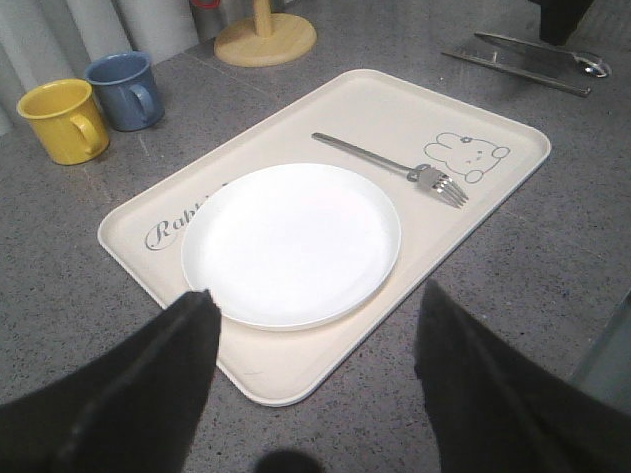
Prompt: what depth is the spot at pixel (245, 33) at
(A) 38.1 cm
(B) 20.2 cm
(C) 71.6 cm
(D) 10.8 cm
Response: C

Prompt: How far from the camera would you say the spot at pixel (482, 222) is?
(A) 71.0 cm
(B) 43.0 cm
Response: B

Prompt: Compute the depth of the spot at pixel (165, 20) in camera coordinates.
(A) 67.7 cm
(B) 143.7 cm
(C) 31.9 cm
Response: A

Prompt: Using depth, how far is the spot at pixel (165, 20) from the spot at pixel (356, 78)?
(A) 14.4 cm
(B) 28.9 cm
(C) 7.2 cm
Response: B

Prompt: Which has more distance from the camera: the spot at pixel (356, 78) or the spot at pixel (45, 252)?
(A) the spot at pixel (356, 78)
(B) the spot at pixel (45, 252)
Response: A

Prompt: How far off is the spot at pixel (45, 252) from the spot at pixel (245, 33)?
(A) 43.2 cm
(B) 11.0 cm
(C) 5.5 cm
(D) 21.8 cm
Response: A

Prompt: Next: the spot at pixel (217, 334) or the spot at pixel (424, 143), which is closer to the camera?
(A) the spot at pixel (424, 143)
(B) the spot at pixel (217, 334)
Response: B

